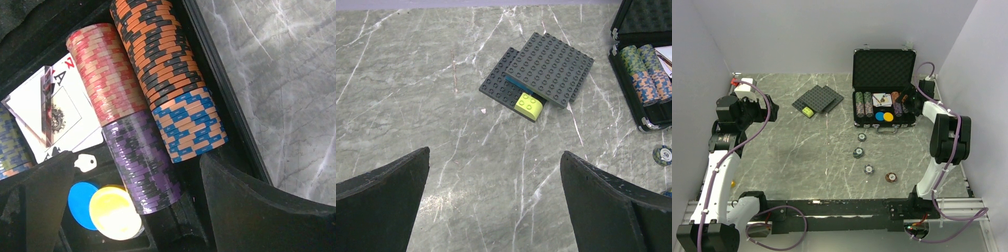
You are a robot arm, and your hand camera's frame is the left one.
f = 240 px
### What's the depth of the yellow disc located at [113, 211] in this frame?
0.207 metres

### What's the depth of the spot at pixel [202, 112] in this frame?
0.145 metres

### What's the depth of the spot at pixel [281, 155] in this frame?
0.174 metres

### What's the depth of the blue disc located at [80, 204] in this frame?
0.230 metres

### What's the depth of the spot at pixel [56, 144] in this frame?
0.210 metres

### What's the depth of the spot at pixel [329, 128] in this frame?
0.161 metres

